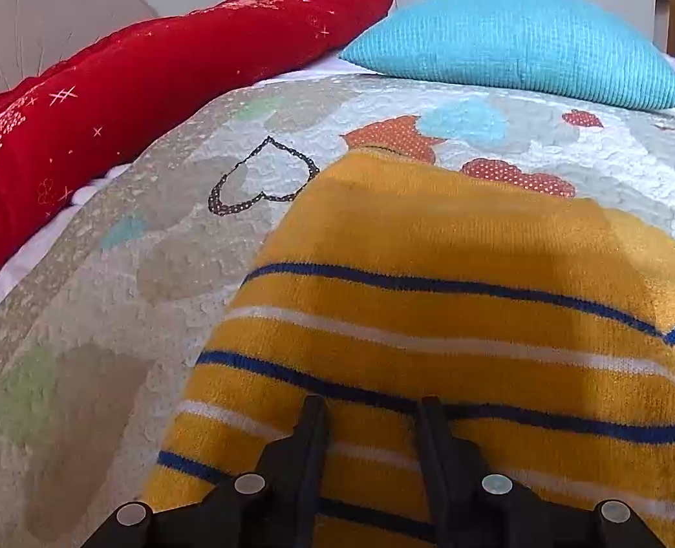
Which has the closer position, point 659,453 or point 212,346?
point 659,453

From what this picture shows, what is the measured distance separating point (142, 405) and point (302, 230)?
0.415 feet

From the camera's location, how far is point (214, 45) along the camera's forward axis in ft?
1.759

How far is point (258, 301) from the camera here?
0.144 meters

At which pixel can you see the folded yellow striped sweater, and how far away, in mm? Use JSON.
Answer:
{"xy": [480, 378], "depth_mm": 105}

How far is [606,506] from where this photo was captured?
0.057 meters

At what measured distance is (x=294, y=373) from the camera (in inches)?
4.73

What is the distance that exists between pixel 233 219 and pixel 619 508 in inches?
11.94

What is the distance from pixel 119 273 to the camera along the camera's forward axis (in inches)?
11.13

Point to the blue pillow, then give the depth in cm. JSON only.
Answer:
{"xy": [512, 48], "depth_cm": 37.2}

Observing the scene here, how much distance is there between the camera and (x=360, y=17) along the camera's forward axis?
82.7cm

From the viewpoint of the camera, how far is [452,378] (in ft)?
0.354

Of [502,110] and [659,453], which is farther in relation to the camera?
[502,110]

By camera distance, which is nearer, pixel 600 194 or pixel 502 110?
pixel 600 194

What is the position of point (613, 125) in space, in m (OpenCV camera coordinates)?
(0.270, -0.156, 0.306)

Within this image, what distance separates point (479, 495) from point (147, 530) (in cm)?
6.8

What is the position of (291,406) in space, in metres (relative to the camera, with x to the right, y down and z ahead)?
(-0.014, 0.039, 0.113)

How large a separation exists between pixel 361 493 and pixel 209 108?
0.571 m

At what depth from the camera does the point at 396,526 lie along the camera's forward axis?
8.6 centimetres
